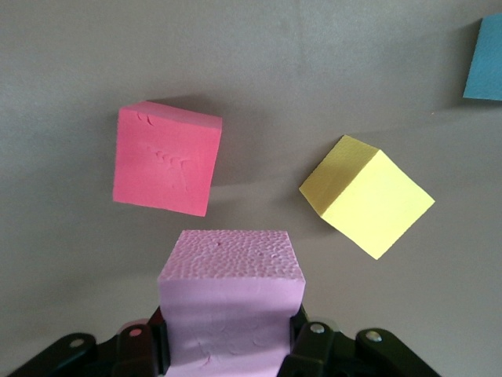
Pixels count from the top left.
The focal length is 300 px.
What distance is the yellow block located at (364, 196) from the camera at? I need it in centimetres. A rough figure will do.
21 cm
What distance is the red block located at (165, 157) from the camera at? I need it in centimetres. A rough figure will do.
19 cm
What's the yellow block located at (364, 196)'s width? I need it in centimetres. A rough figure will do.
6 cm
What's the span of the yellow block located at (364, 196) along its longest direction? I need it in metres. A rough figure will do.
0.08 m
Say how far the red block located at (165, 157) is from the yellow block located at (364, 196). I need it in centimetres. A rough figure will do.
14 cm
